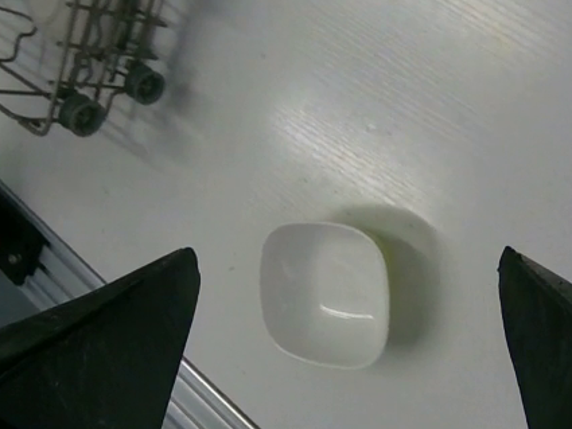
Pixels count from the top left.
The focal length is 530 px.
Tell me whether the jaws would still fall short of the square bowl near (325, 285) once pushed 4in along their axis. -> Yep.
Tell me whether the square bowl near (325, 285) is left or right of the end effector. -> Left.
